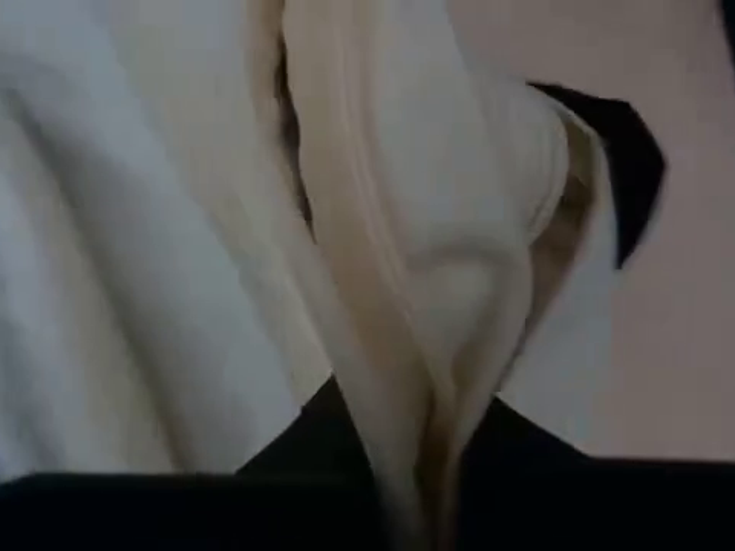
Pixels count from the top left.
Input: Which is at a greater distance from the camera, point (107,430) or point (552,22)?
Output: Of point (107,430) and point (552,22), the more distant from the viewpoint is point (552,22).
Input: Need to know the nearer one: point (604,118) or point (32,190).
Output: Of point (604,118) and point (32,190), the one in front from the camera's view is point (32,190).
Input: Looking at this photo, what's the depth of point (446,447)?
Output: The scene depth at point (446,447) is 0.067 m.
